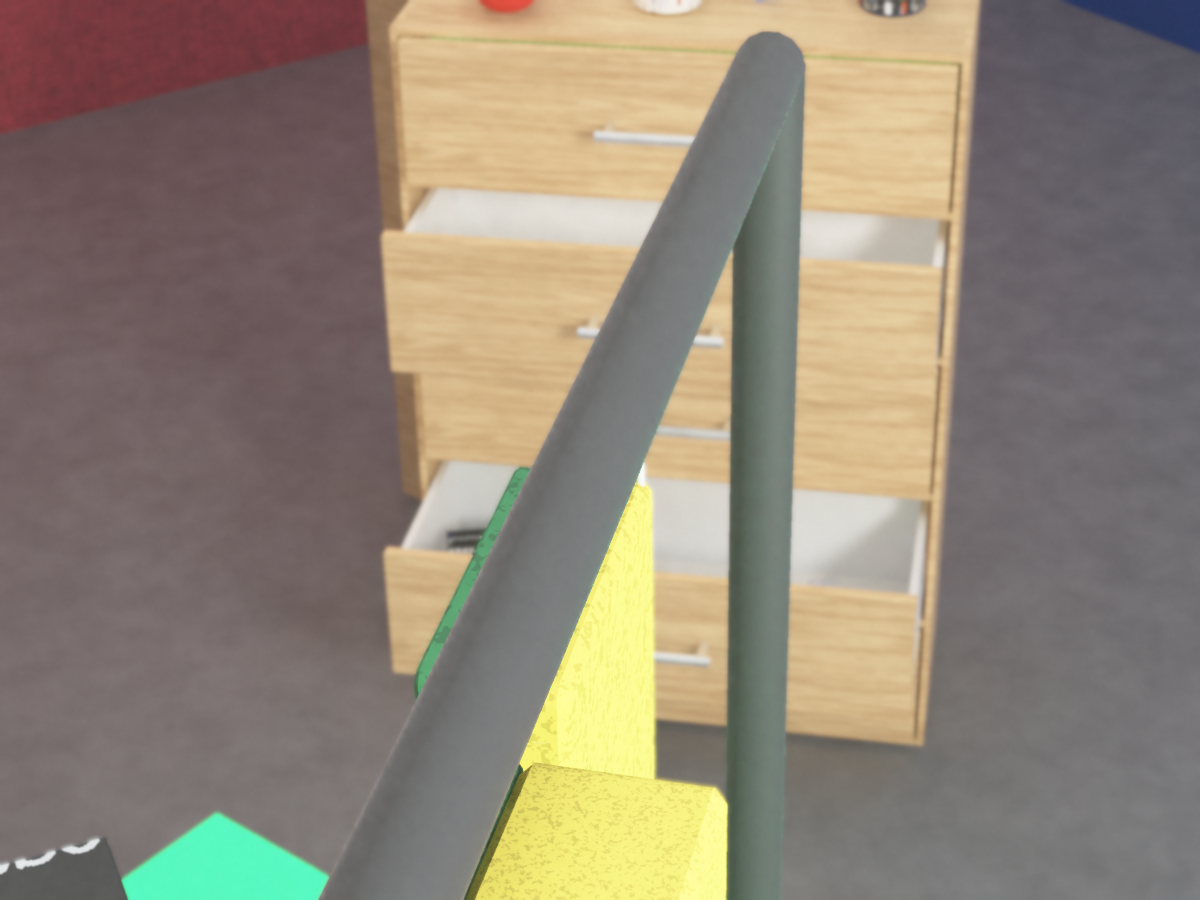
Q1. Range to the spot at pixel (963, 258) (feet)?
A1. 11.6 feet

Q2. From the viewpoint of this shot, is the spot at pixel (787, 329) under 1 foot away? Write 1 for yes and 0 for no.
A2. 0

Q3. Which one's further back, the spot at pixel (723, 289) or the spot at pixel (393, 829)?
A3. the spot at pixel (723, 289)

